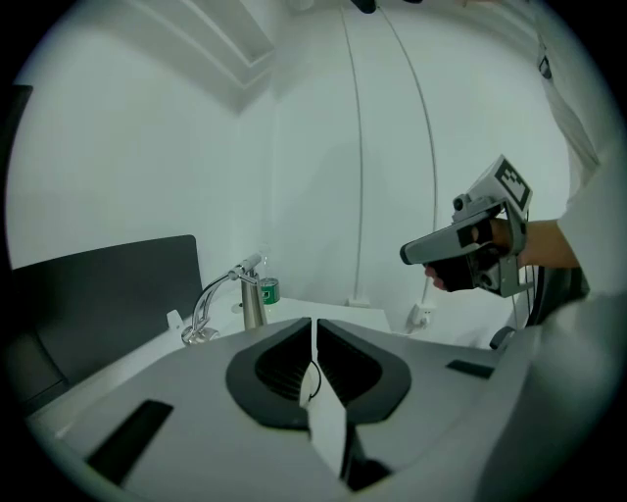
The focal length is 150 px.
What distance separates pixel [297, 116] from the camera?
20.7 inches
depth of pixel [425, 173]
17.8 inches
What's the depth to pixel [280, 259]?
25.5 inches
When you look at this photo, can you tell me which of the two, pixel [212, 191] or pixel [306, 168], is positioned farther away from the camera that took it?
Pixel [306, 168]
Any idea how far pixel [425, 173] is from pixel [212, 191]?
31.3 inches
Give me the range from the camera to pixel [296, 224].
23.8 inches
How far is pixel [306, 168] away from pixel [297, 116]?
10.6 inches
